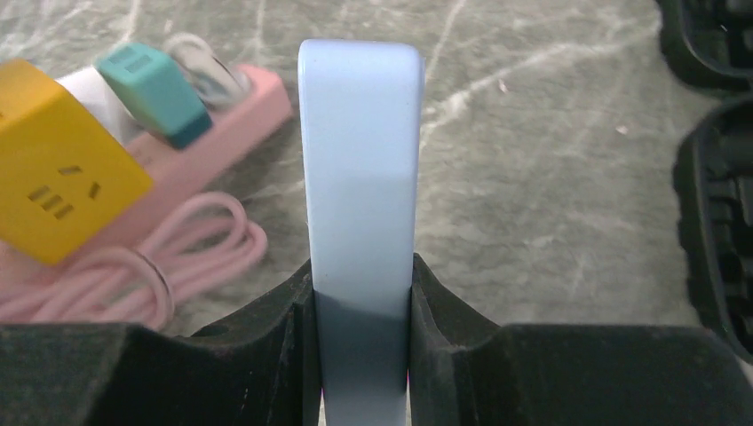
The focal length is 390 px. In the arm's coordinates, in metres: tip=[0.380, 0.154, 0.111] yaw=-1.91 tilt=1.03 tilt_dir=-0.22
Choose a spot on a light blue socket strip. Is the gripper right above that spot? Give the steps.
Light blue socket strip: at (360, 169)
Going straight down, the gripper lands at: (368, 259)
Error right in the image ≈ 0.012 m (as if seen from straight overhead; perspective puts the point's pixel left of the landing spot)
Error up in the image ≈ 0.020 m
Image right, in the arm's axes = (cos(yaw), sin(yaw)) = (cos(-1.91), sin(-1.91)) = (-0.333, -0.943)
Image up, in the arm's axes = (-sin(yaw), cos(yaw)) = (0.943, -0.333)
Move = error right × image right + error up × image up = 0.012 × (-0.333, -0.943) + 0.020 × (0.943, -0.333) = (0.015, -0.018) m
Target = tip + move = (0.380, 0.154) + (0.015, -0.018) = (0.395, 0.136) m
Distance to move = √(0.015² + (-0.018)²) = 0.023 m
Lined up (within 0.02 m)? 0.023 ≥ 0.02, so no
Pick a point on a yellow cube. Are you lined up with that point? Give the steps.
Yellow cube: at (58, 177)
Going straight down, the gripper lands at: (368, 259)
Error right in the image ≈ -0.133 m
Error up in the image ≈ 0.034 m
Image right, in the arm's axes = (cos(yaw), sin(yaw)) = (cos(-1.91), sin(-1.91)) = (-0.333, -0.943)
Image up, in the arm's axes = (-sin(yaw), cos(yaw)) = (0.943, -0.333)
Move = error right × image right + error up × image up = -0.133 × (-0.333, -0.943) + 0.034 × (0.943, -0.333) = (0.076, 0.114) m
Target = tip + move = (0.380, 0.154) + (0.076, 0.114) = (0.456, 0.268) m
Distance to move = √(0.076² + 0.114²) = 0.137 m
Lined up (within 0.02 m)? 0.137 ≥ 0.02, so no
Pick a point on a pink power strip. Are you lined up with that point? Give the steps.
Pink power strip: at (222, 133)
Going straight down, the gripper lands at: (368, 259)
Error right in the image ≈ -0.098 m
Error up in the image ≈ 0.074 m
Image right, in the arm's axes = (cos(yaw), sin(yaw)) = (cos(-1.91), sin(-1.91)) = (-0.333, -0.943)
Image up, in the arm's axes = (-sin(yaw), cos(yaw)) = (0.943, -0.333)
Move = error right × image right + error up × image up = -0.098 × (-0.333, -0.943) + 0.074 × (0.943, -0.333) = (0.102, 0.068) m
Target = tip + move = (0.380, 0.154) + (0.102, 0.068) = (0.482, 0.222) m
Distance to move = √(0.102² + 0.068²) = 0.123 m
Lined up (within 0.02 m)? 0.123 ≥ 0.02, so no
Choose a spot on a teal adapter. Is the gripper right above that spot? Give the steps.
Teal adapter: at (151, 93)
Going straight down, the gripper lands at: (368, 259)
Error right in the image ≈ -0.110 m
Error up in the image ≈ 0.080 m
Image right, in the arm's axes = (cos(yaw), sin(yaw)) = (cos(-1.91), sin(-1.91)) = (-0.333, -0.943)
Image up, in the arm's axes = (-sin(yaw), cos(yaw)) = (0.943, -0.333)
Move = error right × image right + error up × image up = -0.110 × (-0.333, -0.943) + 0.080 × (0.943, -0.333) = (0.112, 0.077) m
Target = tip + move = (0.380, 0.154) + (0.112, 0.077) = (0.492, 0.231) m
Distance to move = √(0.112² + 0.077²) = 0.136 m
Lined up (within 0.02 m)? 0.136 ≥ 0.02, so no
